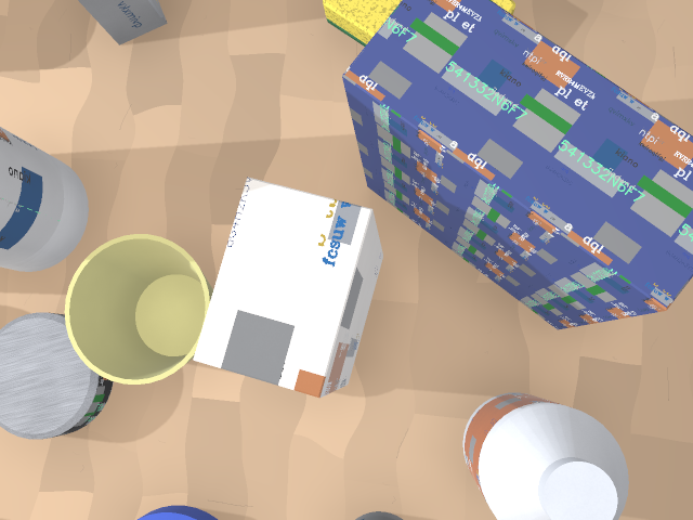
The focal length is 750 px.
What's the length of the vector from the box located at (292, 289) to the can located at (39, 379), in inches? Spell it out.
Nine inches.

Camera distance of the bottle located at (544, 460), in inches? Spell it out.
Thirteen inches.

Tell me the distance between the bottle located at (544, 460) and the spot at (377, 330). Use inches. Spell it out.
Seven inches.

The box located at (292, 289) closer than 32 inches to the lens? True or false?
True.

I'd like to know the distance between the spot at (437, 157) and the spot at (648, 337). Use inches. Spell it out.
Ten inches.

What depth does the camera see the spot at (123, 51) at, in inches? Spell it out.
Twenty-two inches.

